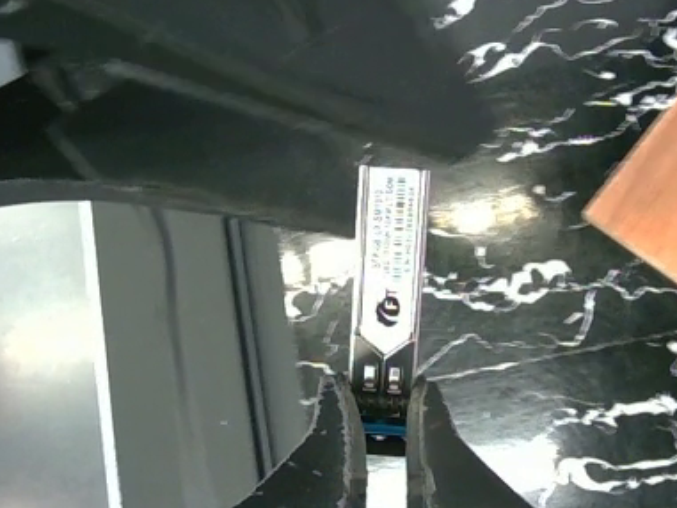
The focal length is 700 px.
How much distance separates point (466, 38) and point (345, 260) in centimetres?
18.5

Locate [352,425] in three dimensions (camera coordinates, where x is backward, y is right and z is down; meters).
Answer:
(-0.115, 0.002, 0.029)

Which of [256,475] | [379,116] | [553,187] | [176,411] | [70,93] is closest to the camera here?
[379,116]

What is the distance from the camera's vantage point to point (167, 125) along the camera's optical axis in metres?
0.173

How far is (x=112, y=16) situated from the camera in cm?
10.2

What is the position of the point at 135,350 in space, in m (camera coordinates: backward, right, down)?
(-0.562, -0.160, 0.077)

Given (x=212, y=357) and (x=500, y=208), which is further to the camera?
(x=212, y=357)

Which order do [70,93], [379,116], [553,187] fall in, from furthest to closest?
[553,187] > [70,93] > [379,116]

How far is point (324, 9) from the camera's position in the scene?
0.118 m

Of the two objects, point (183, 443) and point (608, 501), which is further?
point (183, 443)

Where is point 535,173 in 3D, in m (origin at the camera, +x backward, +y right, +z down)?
(-0.475, 0.136, -0.056)

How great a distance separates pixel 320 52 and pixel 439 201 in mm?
390

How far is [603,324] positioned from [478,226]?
108mm

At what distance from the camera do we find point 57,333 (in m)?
0.596

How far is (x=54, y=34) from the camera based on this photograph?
0.105m

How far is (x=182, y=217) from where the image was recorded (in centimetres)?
57.2

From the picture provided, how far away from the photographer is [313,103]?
11.5cm

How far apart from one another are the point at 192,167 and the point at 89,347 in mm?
452

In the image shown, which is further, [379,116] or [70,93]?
[70,93]

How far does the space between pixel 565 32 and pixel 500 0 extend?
0.056 meters

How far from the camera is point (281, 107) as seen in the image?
11.6 centimetres

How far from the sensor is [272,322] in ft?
1.729

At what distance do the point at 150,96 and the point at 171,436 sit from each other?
0.410 meters
